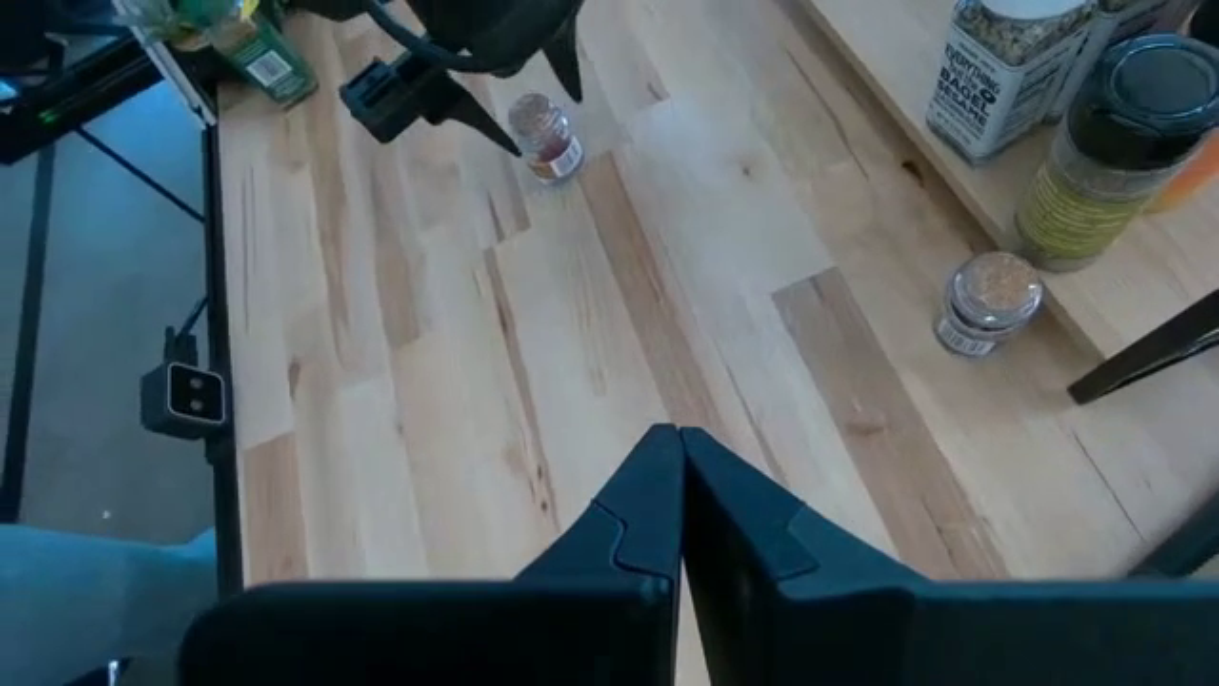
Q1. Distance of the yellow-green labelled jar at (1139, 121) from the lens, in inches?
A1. 8.3 inches

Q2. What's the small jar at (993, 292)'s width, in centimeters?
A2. 4.0 centimeters

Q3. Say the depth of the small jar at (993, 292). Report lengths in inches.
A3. 11.6 inches

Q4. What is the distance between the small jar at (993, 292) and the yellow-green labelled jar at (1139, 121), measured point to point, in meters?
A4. 0.098 meters

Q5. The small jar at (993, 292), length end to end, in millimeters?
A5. 58 millimeters

